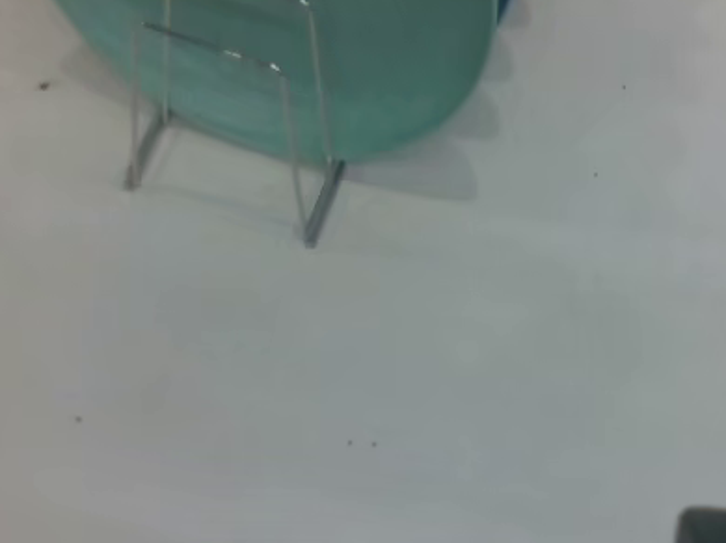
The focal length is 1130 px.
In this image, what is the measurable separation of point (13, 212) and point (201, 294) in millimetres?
91

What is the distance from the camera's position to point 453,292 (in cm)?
49.7

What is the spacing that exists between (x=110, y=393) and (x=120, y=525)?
0.056 meters

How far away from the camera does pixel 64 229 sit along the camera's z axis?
504mm

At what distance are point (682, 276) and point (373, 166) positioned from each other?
0.151m

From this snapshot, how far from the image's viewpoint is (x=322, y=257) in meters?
0.503

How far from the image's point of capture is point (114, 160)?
0.525 m

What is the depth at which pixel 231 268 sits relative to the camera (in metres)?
0.498

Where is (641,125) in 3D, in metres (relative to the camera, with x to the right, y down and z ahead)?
(0.137, -0.072, 0.553)

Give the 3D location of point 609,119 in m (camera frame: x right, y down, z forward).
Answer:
(0.121, -0.075, 0.554)

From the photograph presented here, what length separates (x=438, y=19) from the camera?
45.0cm

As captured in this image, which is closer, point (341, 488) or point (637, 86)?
point (341, 488)

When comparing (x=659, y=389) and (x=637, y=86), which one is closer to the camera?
(x=659, y=389)

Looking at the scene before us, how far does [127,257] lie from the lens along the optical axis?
49.8cm

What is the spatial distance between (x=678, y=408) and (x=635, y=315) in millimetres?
47

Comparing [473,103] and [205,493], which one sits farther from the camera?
[473,103]

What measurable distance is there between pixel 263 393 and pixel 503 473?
10.4 centimetres

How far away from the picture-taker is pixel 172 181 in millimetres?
520

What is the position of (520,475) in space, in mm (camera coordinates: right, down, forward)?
(64, 83, 453)

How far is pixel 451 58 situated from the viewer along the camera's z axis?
0.458 meters

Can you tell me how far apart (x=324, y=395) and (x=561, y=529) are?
0.361 feet
